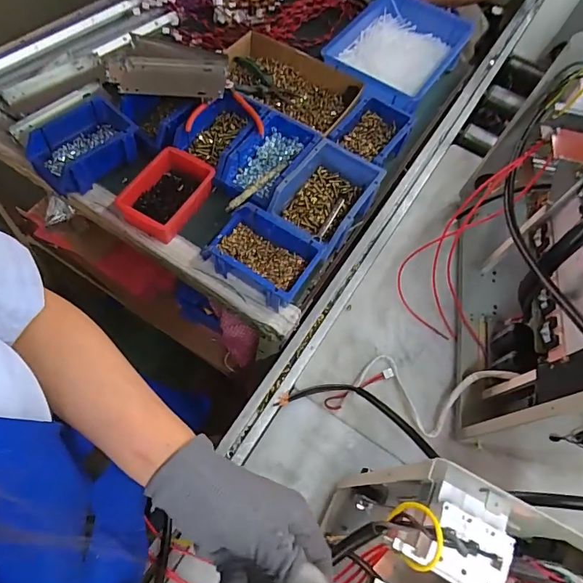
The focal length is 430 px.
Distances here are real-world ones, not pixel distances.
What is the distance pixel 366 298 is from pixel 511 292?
22.7 cm

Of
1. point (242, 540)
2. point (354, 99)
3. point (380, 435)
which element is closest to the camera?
point (242, 540)

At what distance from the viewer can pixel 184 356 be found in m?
1.01

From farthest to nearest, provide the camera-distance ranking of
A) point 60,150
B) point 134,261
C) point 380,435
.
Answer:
point 134,261, point 60,150, point 380,435

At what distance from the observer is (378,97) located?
0.78 meters

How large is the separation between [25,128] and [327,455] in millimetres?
698

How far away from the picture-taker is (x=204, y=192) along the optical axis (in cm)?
69.4

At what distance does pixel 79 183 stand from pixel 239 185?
9.96 inches

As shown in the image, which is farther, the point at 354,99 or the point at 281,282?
the point at 354,99

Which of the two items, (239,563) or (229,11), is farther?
(229,11)

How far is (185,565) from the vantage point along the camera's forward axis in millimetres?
514

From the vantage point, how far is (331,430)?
0.61m

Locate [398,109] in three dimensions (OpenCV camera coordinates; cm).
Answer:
(18.9, -32.6, 78.9)

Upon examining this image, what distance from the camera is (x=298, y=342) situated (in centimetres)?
66.5

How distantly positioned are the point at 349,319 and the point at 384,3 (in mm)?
658

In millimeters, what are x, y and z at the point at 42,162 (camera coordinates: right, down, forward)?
(-404, -209, 668)

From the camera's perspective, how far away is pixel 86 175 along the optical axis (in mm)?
650

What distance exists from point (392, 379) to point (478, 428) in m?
0.13

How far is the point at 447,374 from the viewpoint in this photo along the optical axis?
25.94 inches

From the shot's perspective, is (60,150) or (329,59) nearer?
(60,150)

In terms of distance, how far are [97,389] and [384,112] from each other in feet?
2.26

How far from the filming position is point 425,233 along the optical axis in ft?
2.57

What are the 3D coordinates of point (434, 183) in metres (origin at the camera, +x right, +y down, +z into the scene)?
(0.263, -0.201, 0.826)
